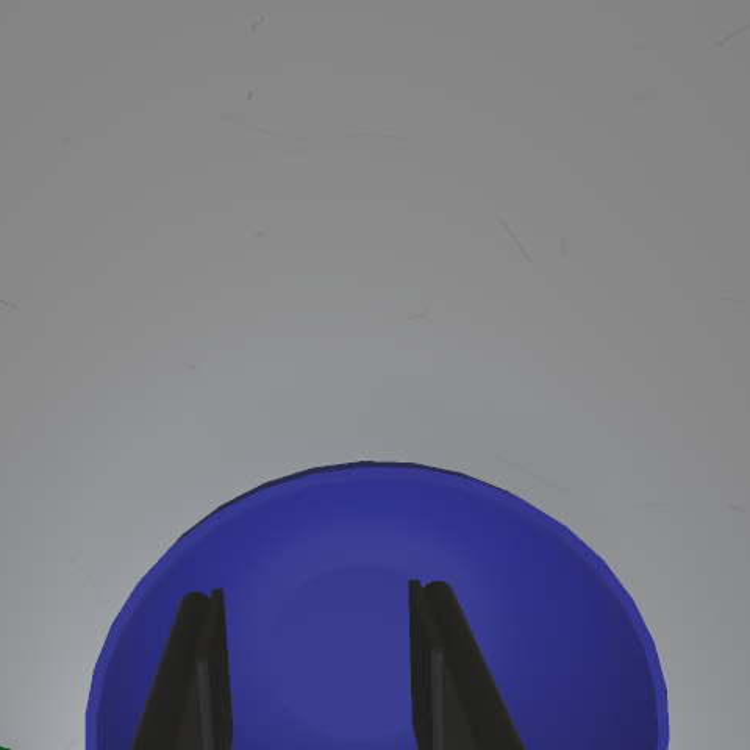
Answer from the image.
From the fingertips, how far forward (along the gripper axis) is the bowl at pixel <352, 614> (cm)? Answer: Around 14.2 cm
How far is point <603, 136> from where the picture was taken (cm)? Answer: Around 22.5 cm
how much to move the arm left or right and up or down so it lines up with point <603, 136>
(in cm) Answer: 8.9 cm to the right / 8.5 cm up
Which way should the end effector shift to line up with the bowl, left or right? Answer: Right
